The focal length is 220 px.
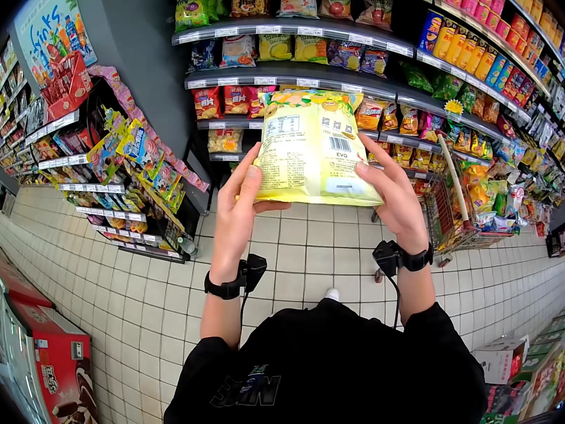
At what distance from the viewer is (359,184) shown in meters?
0.259

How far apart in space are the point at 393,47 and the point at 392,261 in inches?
31.89

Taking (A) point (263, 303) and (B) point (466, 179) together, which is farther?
(A) point (263, 303)

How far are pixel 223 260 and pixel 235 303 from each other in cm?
11.7

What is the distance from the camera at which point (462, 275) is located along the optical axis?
4.789ft

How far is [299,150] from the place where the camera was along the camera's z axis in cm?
26.1

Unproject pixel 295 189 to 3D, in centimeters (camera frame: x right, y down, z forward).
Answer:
(1.6, -2.8, 27.3)

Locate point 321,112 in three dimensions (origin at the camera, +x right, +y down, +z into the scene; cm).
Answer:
(5.3, -13.7, 27.6)

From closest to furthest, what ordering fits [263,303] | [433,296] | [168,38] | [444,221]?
[433,296] → [168,38] → [444,221] → [263,303]

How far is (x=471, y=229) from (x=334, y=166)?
2.556 feet

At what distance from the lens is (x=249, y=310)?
4.451ft

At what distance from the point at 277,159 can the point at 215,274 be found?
0.178 metres

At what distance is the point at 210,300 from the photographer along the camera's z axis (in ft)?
1.049

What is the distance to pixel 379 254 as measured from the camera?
0.298 m

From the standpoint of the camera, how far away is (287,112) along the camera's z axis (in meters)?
0.286

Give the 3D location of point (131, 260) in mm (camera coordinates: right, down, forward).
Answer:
(-1247, 395, 1454)

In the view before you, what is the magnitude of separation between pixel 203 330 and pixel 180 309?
1.321 metres

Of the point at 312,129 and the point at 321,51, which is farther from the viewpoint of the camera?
the point at 321,51

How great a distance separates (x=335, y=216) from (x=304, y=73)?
1.080 metres

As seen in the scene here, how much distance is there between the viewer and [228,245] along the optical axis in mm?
269

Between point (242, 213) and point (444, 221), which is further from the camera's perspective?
point (444, 221)

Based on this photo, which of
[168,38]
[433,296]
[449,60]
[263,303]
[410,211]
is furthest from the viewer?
[263,303]

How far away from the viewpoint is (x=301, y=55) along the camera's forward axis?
0.839 meters
